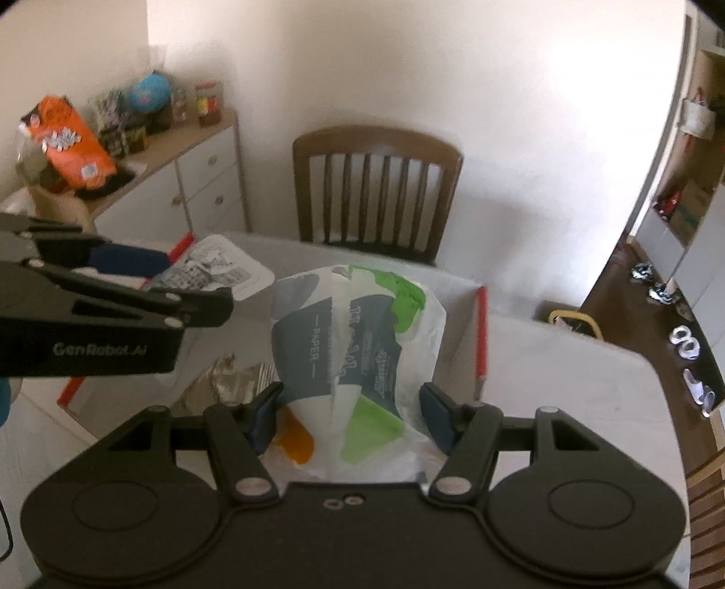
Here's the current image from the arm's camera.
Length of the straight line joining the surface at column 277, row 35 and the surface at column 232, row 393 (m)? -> About 0.943 m.
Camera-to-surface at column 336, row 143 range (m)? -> About 0.826 m.
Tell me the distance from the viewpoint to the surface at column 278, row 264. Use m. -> About 0.299 m.
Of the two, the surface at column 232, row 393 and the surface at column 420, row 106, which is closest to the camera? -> The surface at column 232, row 393.
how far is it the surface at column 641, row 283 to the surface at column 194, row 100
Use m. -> About 2.726 m.
